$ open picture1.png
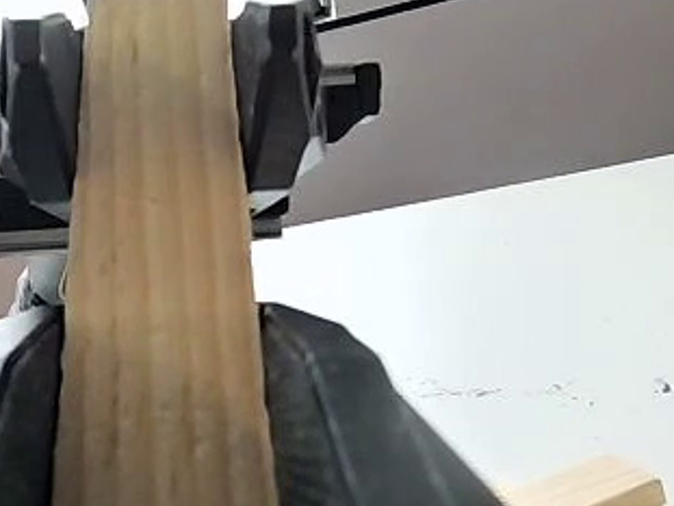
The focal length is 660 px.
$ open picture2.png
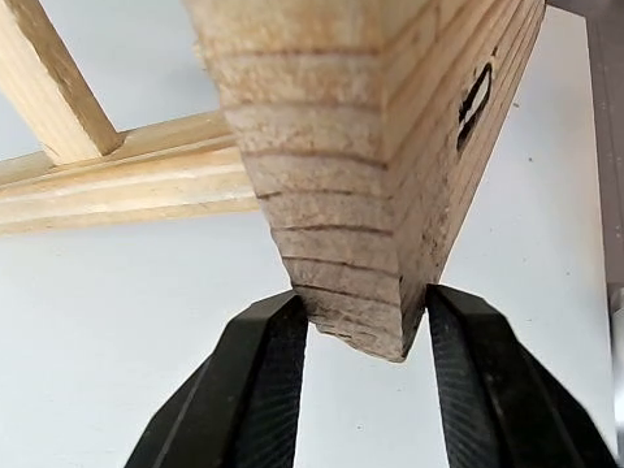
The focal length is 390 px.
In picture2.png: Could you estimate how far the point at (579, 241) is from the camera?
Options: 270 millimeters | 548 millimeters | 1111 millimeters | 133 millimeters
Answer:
270 millimeters
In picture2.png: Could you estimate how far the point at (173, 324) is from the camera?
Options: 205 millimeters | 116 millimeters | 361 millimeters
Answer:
205 millimeters
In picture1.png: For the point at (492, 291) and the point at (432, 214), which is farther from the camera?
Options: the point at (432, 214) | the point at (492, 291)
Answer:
the point at (432, 214)
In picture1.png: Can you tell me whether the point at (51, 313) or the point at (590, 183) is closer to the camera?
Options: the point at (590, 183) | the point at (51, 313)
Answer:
the point at (51, 313)
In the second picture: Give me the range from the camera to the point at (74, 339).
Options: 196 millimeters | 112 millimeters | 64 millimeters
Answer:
196 millimeters
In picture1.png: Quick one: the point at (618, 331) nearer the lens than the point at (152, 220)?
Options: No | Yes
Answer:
No
